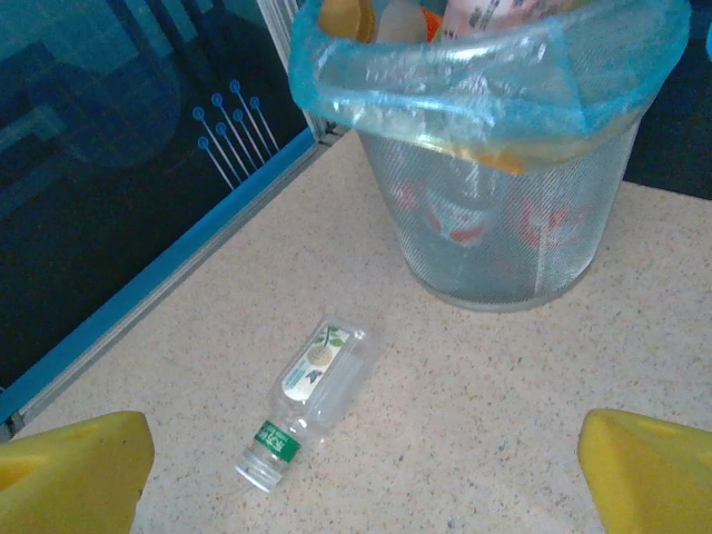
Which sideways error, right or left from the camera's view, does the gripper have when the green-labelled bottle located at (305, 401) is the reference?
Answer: right
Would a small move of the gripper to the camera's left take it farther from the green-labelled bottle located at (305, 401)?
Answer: no
